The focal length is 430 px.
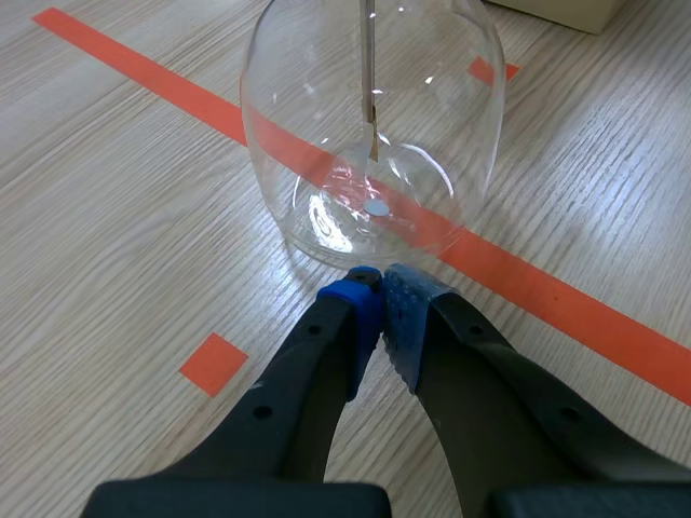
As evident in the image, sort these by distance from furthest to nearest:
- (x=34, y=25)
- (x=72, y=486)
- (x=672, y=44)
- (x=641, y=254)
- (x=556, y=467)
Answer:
(x=34, y=25) → (x=672, y=44) → (x=641, y=254) → (x=72, y=486) → (x=556, y=467)

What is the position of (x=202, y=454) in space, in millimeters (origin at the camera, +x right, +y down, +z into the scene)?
(-21, 27, 60)

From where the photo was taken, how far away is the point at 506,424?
74 mm

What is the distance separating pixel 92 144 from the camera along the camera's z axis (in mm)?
241

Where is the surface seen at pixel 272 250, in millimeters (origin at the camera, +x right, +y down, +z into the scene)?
(-34, -8, 191)

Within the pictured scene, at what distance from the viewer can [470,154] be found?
20.6 cm

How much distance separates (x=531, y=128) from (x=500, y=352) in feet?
0.554

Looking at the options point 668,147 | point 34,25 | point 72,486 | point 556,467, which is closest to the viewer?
point 556,467

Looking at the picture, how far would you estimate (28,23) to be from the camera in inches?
12.55

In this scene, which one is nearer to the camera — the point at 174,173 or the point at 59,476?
the point at 59,476

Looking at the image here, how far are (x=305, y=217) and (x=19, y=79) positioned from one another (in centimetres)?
24.2

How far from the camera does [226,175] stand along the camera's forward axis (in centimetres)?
21.7

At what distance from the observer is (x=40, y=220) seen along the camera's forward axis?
21.5 cm

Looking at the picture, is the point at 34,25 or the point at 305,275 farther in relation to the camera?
the point at 34,25

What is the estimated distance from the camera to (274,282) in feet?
0.600

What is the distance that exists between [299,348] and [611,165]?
7.24 inches

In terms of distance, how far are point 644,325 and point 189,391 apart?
0.569 feet

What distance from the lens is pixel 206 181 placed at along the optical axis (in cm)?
21.7

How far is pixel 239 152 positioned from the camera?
225 millimetres

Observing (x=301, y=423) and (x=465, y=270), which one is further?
(x=465, y=270)

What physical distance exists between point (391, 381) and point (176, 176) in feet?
0.502

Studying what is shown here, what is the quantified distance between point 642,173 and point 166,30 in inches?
12.03

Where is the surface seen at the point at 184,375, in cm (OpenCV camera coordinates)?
(-6.5, 4.2, 16.6)
